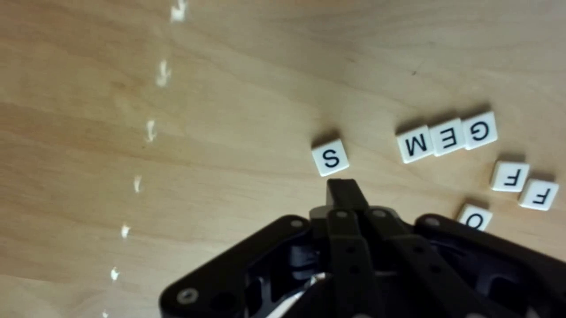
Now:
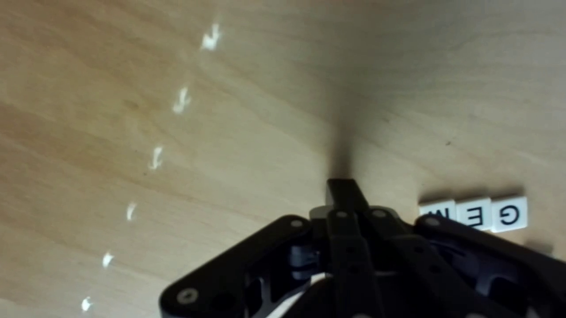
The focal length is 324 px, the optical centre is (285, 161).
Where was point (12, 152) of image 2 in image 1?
[20, 147]
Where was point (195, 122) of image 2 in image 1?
[179, 92]
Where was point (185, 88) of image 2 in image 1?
[164, 61]
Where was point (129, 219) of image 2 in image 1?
[137, 191]
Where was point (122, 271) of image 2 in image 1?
[140, 239]
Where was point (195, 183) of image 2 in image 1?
[189, 149]
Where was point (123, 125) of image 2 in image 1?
[114, 105]
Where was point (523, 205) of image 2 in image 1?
[491, 120]
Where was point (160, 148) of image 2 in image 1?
[152, 121]
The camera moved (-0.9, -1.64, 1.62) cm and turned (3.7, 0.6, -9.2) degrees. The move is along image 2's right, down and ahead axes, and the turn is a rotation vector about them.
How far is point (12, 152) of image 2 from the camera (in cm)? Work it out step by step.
Same point in image 1: (20, 147)
Lens distortion: small
Corrected for the turn = (20, 147) rotated by (-3.7, -0.6, 9.2) degrees = (20, 125)
Disparity in y = 125 − 152 = -27 px
Pixels from centre = 125 − 161 = -36 px
Depth = (focal length × move down − pixels from centre × move ahead) / disparity = (324 × (-1.64) − (-36) × 1.62) / (-27) = (-531.36 − (-58.32)) / (-27) = -473.04 / (-27) = 17.5 cm
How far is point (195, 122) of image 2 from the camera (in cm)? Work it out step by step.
Same point in image 1: (179, 92)
Lens distortion: small
Corrected for the turn = (179, 92) rotated by (-3.7, -0.6, 9.2) degrees = (187, 97)
Disparity in y = 97 − 122 = -25 px
Pixels from centre = 97 − 161 = -64 px
Depth = (focal length × move down − pixels from centre × move ahead) / disparity = (324 × (-1.64) − (-64) × 1.62) / (-25) = (-531.36 − (-103.68)) / (-25) = -427.68 / (-25) = 17.1 cm
